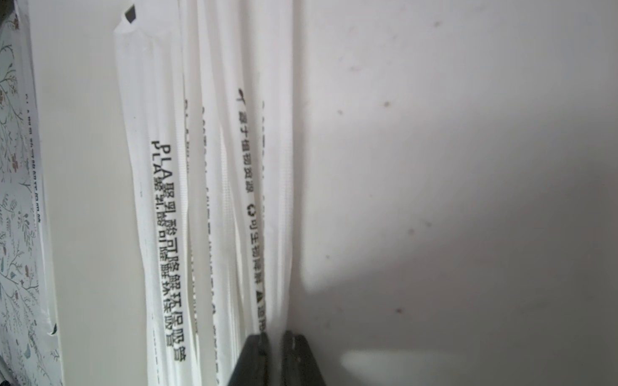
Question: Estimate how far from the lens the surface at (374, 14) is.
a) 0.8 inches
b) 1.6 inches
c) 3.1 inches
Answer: c

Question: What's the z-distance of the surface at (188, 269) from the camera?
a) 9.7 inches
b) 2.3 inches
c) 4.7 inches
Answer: c

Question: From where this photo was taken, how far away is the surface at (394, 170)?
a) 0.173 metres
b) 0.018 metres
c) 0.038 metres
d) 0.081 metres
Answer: d

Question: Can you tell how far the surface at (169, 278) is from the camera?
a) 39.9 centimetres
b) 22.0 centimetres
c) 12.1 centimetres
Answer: c

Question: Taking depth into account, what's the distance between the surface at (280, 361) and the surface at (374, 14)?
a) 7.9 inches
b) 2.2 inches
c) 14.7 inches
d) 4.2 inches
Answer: d

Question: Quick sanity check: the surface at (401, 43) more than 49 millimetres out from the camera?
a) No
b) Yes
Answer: b

